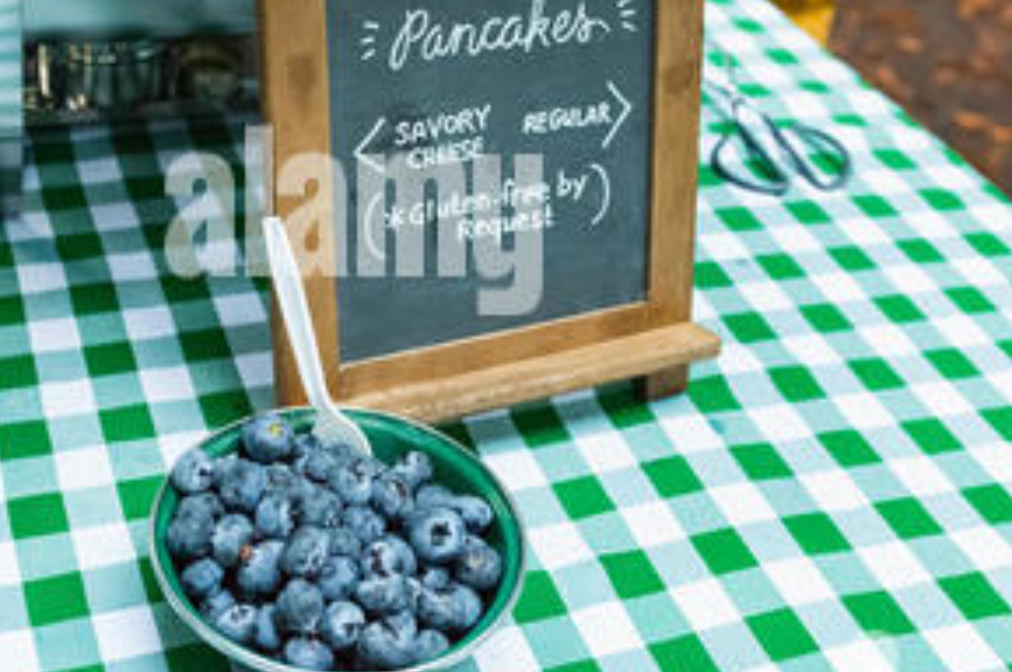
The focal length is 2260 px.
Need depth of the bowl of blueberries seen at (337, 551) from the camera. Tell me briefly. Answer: About 36.0 in from the camera.
